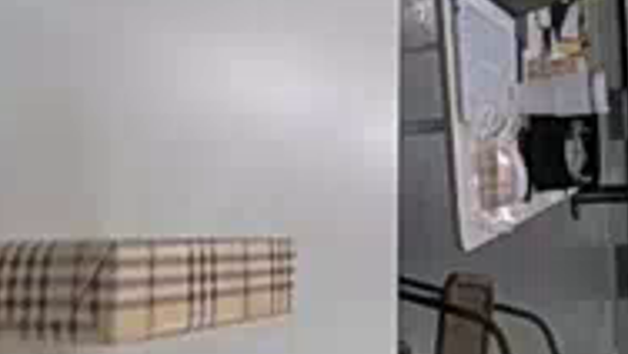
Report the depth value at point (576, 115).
57.7 inches
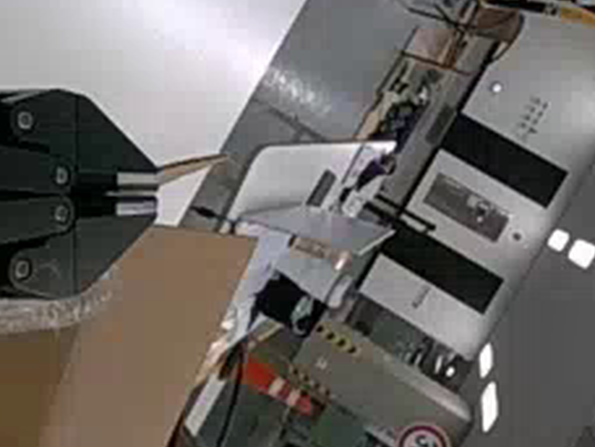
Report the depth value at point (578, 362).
199.5 inches
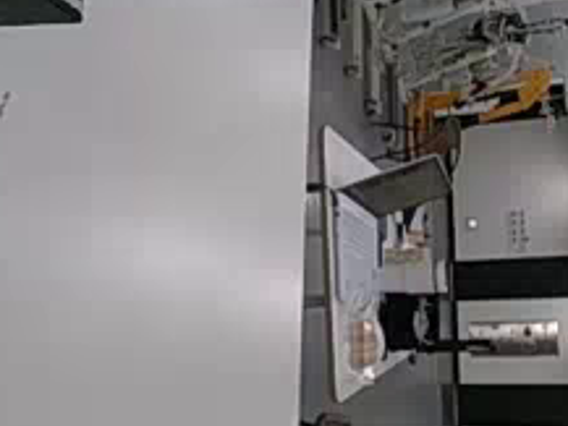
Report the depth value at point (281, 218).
26.3 inches
